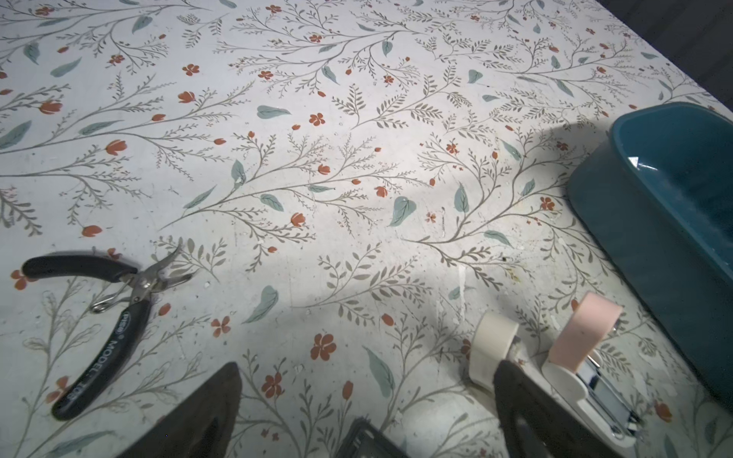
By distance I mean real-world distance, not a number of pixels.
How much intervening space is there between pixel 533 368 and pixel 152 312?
26.4 centimetres

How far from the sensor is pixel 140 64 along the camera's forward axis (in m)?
0.262

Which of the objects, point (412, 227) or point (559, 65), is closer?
point (412, 227)

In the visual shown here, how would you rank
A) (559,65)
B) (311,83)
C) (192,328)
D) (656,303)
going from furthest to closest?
(559,65) > (311,83) > (656,303) > (192,328)

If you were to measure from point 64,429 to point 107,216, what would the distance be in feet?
0.411

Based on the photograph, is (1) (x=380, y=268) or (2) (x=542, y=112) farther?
(2) (x=542, y=112)

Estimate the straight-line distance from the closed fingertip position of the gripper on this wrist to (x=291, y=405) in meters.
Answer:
0.091

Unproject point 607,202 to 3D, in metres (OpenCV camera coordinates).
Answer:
(0.202, -0.021, 0.216)

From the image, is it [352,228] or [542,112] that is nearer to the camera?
[352,228]

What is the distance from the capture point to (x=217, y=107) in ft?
0.823

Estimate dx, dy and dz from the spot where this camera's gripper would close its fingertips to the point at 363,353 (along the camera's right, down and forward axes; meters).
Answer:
(-0.002, 0.028, 0.078)

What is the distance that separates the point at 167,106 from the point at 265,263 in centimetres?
18.2

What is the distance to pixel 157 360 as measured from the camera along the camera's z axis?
0.157 m

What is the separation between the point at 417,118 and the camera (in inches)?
11.18

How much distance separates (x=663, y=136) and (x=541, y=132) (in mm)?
101

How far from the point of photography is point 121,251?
7.15 inches

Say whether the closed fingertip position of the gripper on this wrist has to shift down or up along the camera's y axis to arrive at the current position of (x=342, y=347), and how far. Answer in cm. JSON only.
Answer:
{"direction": "down", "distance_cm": 2.3}

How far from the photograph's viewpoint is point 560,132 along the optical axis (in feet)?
1.006

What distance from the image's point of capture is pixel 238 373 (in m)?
0.094

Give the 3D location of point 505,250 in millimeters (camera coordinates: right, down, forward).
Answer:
(121, 18, 225)

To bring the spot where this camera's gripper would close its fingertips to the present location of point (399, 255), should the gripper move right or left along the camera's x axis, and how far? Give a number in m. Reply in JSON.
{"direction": "right", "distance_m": 0.027}

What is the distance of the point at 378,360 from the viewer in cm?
17.2

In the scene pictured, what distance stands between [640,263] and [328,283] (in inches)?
9.72

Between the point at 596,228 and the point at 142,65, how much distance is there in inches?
18.24

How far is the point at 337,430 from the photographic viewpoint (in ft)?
0.501

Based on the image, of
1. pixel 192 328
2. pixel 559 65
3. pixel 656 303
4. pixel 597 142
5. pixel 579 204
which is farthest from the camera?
pixel 559 65

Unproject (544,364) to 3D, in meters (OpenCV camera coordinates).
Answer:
(0.123, 0.088, 0.178)
